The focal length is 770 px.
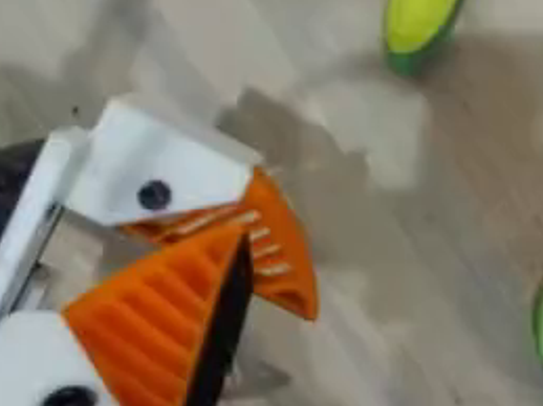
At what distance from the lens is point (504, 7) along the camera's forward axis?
0.400 metres

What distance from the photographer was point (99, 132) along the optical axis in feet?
0.854

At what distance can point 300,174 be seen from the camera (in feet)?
1.430

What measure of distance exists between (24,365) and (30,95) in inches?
12.73

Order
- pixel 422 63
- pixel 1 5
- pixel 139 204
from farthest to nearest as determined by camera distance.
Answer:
pixel 1 5 → pixel 422 63 → pixel 139 204

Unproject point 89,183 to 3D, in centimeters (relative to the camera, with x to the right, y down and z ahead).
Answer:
(-5.8, -0.6, 26.3)

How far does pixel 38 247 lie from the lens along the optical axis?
26.6 centimetres

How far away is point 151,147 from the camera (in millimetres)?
260

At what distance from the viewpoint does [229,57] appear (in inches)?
16.97

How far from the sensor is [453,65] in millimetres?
410

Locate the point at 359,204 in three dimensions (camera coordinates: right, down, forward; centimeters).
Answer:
(5.0, 0.1, 43.3)

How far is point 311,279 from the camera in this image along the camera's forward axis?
0.907 ft

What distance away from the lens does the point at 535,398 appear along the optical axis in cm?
43.4

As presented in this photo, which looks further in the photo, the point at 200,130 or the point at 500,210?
the point at 500,210

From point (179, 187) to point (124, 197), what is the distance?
0.059 feet

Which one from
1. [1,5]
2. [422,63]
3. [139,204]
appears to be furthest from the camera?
[1,5]

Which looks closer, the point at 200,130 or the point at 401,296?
the point at 200,130

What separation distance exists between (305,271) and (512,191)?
19.1cm

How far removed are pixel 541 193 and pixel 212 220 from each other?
8.85 inches

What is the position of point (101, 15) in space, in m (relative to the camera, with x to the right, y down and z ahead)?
(-0.090, -0.102, 0.439)

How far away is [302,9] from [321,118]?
0.060m

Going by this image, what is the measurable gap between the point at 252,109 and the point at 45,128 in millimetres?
118
